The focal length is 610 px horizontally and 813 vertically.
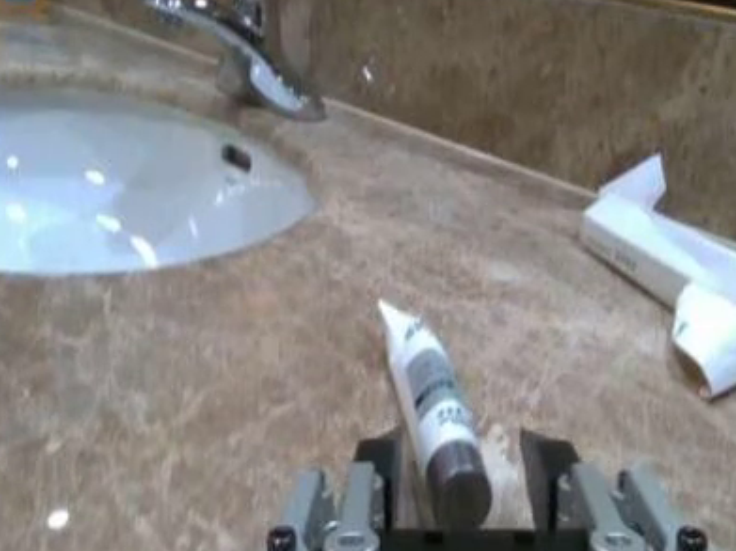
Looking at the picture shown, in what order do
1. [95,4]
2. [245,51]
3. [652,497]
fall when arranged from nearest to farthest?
[652,497] → [245,51] → [95,4]

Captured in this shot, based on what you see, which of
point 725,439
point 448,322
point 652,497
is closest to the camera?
point 652,497

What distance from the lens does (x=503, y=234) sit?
439 mm

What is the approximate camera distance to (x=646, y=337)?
1.092ft

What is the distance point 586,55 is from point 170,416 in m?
0.406

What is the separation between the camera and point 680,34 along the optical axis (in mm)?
452

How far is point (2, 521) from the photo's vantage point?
0.218 metres

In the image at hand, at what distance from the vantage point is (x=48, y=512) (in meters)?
0.222

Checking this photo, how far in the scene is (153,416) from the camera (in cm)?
26.7

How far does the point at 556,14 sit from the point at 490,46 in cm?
7.3

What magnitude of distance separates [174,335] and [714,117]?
402mm

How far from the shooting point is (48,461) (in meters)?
0.242

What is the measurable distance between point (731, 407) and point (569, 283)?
11.8 centimetres

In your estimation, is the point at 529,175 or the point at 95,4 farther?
the point at 95,4

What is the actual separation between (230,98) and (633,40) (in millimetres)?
428

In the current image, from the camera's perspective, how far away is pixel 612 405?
28.2cm

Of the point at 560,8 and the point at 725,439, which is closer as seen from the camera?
the point at 725,439

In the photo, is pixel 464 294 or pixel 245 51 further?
pixel 245 51

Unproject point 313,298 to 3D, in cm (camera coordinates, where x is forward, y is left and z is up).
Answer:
(35.3, 3.0, -1.0)

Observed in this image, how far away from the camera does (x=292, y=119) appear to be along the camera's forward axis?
0.645 metres

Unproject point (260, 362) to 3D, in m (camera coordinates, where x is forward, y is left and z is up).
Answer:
(0.302, 0.050, -0.031)

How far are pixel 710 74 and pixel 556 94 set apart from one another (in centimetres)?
12.9

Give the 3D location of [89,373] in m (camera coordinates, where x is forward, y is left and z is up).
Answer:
(0.288, 0.123, -0.033)
